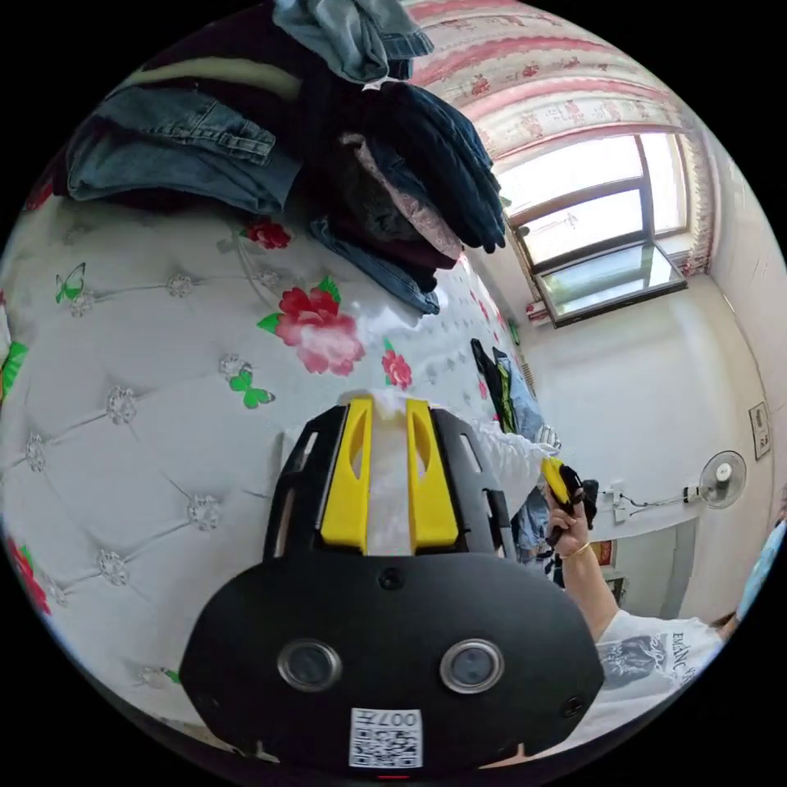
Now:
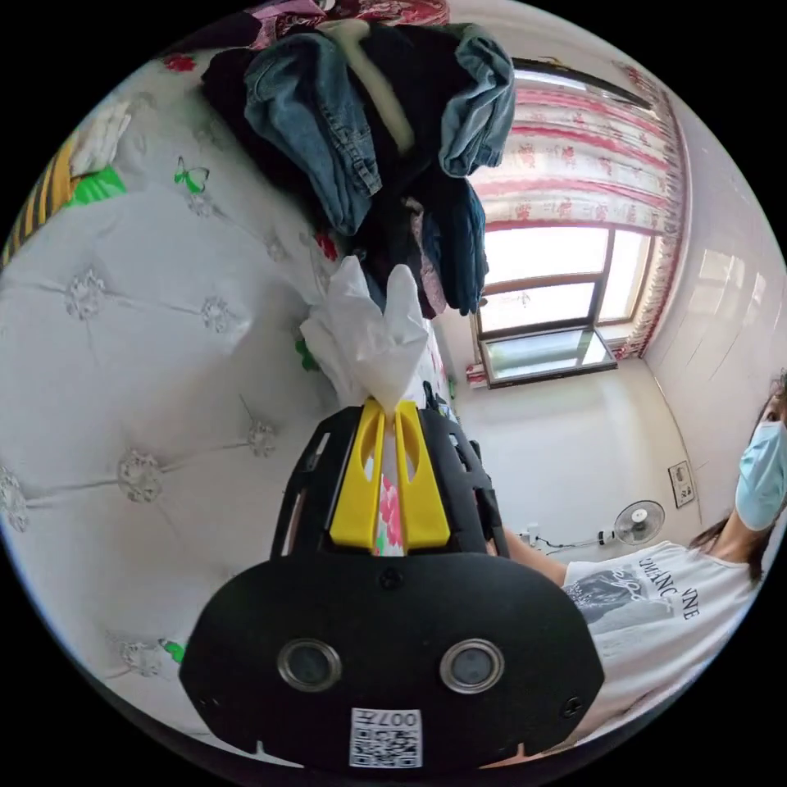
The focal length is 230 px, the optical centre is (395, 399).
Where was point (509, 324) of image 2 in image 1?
[561, 250]
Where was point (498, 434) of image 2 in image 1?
[571, 378]
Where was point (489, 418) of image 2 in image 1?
[559, 361]
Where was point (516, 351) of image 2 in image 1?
[577, 279]
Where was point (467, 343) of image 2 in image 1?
[520, 279]
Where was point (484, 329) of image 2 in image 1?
[536, 260]
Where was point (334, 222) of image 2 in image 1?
[250, 208]
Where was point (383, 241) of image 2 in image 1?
[337, 197]
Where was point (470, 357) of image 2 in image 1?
[527, 294]
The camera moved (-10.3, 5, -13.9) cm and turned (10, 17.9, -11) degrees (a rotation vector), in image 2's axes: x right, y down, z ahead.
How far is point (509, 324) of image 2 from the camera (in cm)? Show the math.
Same point in image 1: (561, 250)
Lens distortion: too large to triangulate
Estimated depth ≈ 253.6 cm
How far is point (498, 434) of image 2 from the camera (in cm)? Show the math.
Same point in image 1: (571, 378)
Lens distortion: too large to triangulate
Estimated depth ≈ 244.1 cm
